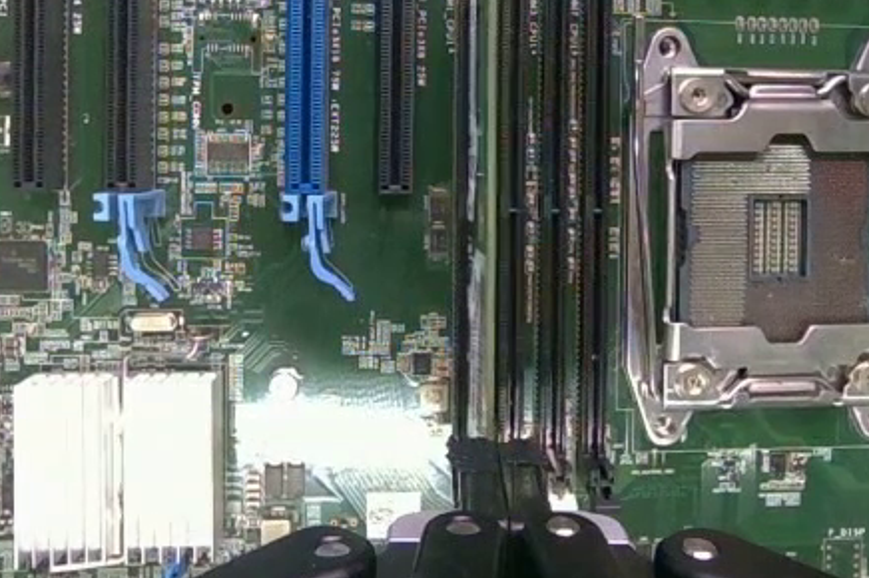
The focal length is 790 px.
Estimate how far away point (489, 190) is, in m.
0.183
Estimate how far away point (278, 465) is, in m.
0.189
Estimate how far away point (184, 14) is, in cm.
18.7
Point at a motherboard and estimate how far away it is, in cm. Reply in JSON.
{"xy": [355, 82], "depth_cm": 19.0}
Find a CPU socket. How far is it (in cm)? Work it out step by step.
Pixel: (776, 224)
Edge pixels: (784, 405), (788, 72)
Apparent size = √((788 - 784)² + (405 - 72)²) = 333 px
Physical size ≈ 8.3 cm
Depth = focal length × physical size / apparent size = 790 × 8.3 / 333 = 19.7 cm
